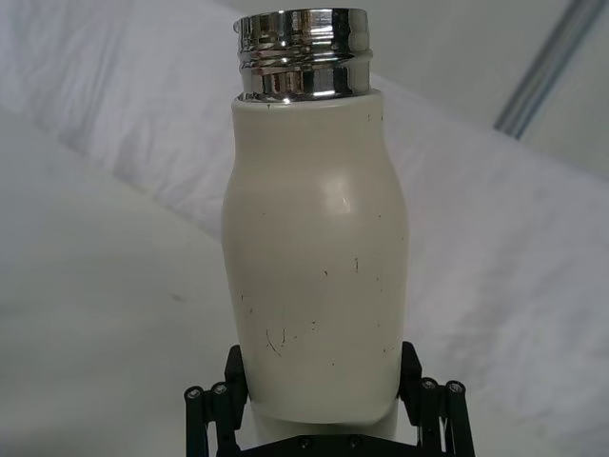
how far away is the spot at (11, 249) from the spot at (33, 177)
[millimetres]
201
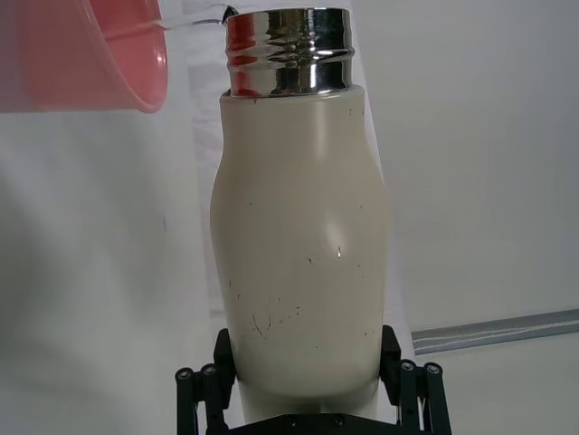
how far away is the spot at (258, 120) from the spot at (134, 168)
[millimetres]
245
